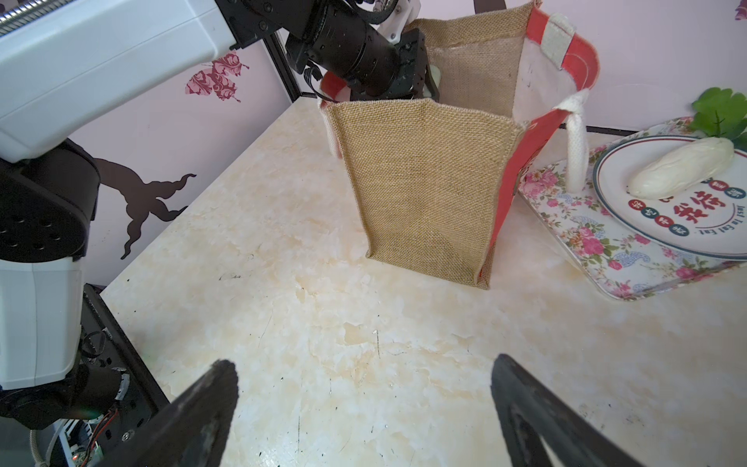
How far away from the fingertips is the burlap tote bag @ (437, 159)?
21.4 cm

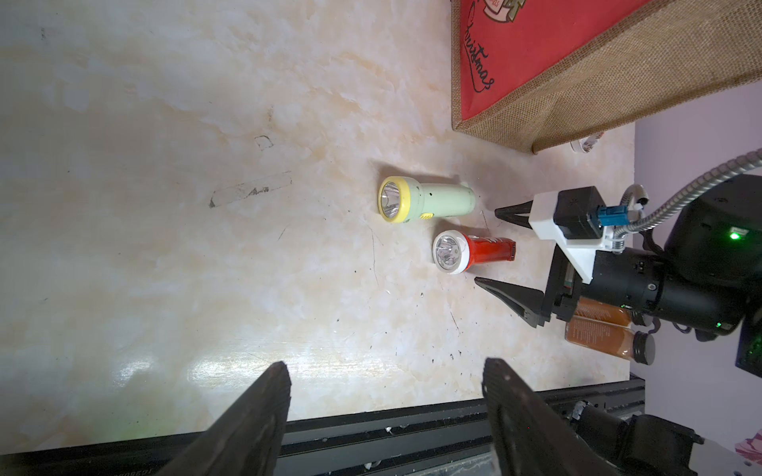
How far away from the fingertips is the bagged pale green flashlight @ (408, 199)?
18.0 cm

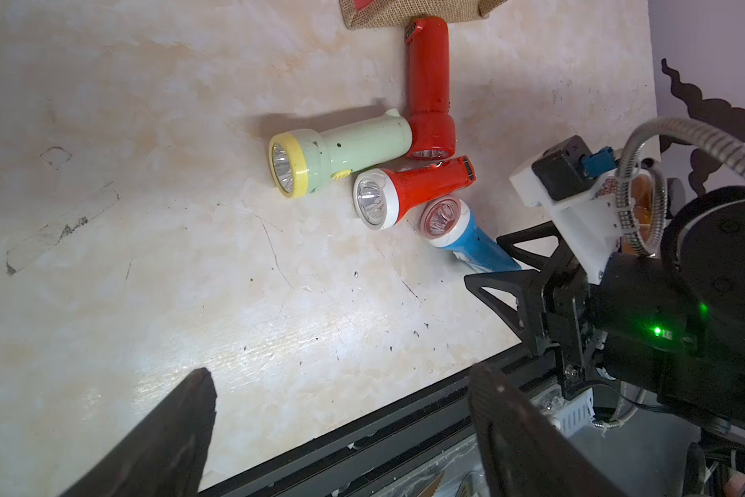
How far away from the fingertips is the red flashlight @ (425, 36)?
29.4 cm

